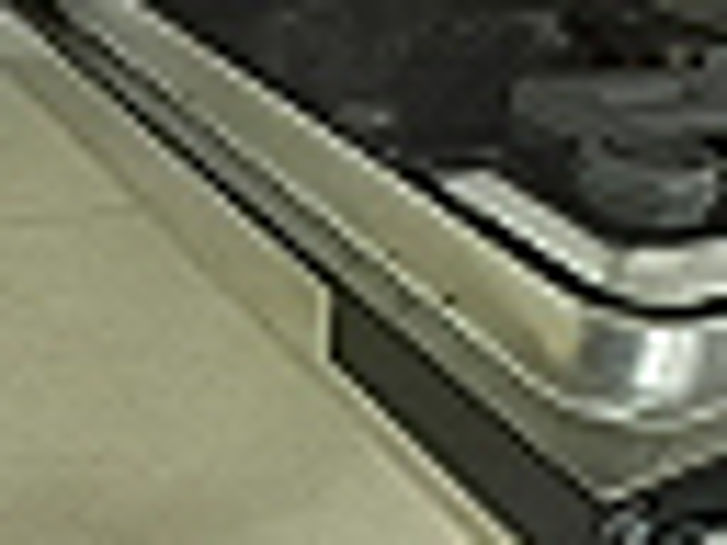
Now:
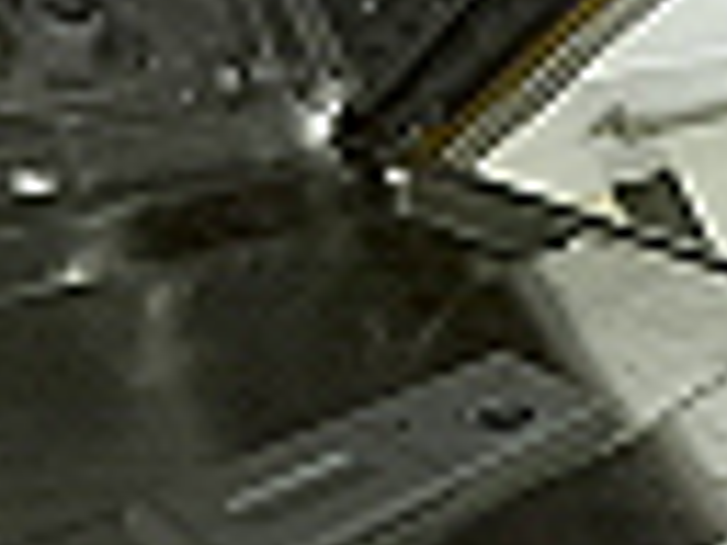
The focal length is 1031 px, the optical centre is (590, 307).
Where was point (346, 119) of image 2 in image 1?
out of view
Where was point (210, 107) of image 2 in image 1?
out of view
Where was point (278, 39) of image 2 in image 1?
out of view
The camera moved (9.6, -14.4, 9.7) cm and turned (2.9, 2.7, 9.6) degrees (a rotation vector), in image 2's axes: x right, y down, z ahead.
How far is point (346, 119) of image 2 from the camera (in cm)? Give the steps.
Match in image 1: out of view, so can't triangulate
Depth: about 89.2 cm
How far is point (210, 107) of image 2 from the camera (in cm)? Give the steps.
Match in image 1: out of view, so can't triangulate
Depth: about 84.3 cm
